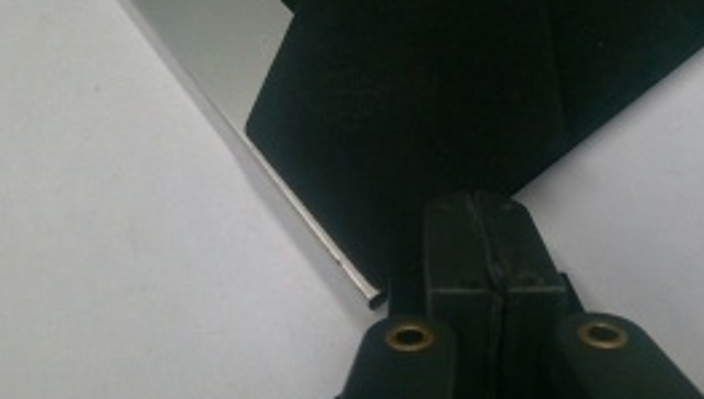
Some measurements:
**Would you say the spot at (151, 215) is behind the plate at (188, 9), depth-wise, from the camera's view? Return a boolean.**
False

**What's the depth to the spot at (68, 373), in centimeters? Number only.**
11.7

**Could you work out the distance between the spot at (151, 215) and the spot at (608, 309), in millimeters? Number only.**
96

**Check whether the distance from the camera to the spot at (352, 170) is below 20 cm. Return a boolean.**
True

